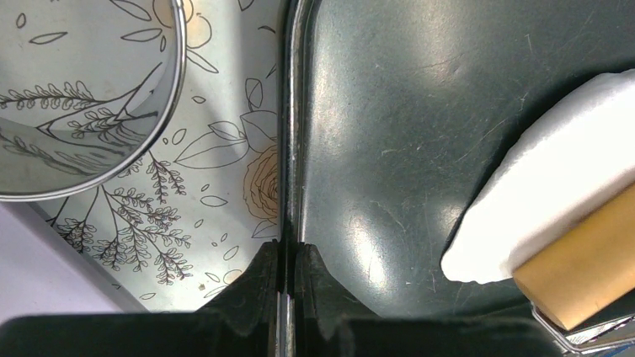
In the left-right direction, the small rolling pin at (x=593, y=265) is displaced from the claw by 16 cm right.
